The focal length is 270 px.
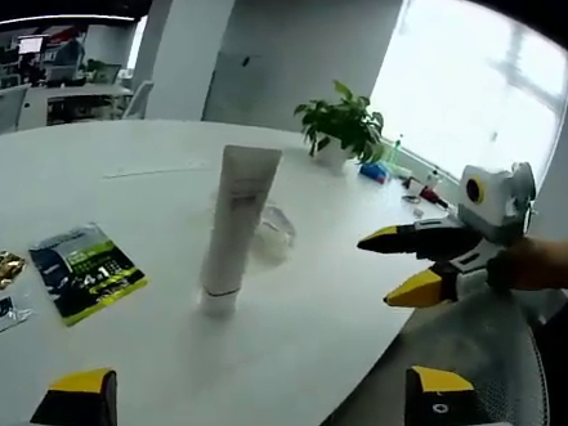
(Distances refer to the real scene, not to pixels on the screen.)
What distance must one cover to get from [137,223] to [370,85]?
8.727ft

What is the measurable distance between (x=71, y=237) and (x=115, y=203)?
0.125 meters

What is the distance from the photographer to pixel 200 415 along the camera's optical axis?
0.176 meters

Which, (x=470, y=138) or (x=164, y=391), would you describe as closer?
(x=164, y=391)

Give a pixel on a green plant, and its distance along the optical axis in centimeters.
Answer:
[344,131], 102.6 centimeters

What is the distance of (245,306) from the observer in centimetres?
31.2

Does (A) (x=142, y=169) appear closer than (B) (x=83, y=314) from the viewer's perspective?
No

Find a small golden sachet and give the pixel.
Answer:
(4, 269)

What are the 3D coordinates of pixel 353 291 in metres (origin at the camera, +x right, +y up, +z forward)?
(0.113, -0.122, 0.413)

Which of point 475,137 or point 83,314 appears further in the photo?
point 475,137

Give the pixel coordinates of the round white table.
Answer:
(12, 185)

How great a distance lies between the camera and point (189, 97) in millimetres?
2882

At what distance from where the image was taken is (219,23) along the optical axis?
2.569 meters

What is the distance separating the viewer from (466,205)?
0.788ft

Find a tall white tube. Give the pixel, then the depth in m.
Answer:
(235, 231), 0.242 m

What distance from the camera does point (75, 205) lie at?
14.64 inches

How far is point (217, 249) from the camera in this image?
0.822 feet

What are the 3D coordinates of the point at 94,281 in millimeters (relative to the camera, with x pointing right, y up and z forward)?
(-223, -74, 257)

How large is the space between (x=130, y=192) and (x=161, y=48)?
271.7 centimetres

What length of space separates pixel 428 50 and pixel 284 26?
1.792 meters

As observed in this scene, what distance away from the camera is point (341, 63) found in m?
2.558
